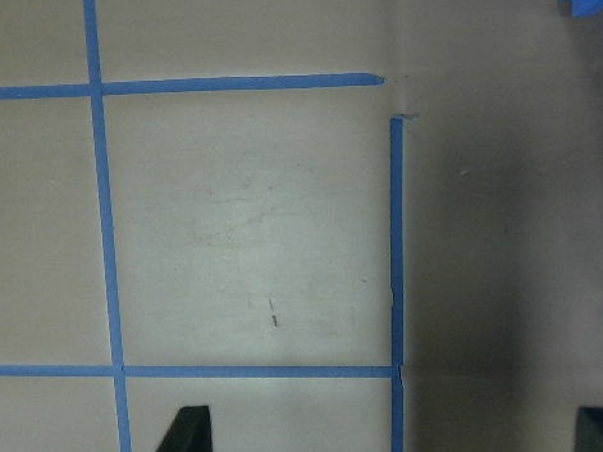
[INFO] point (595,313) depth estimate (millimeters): 463
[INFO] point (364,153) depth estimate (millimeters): 470
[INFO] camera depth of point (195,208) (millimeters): 495
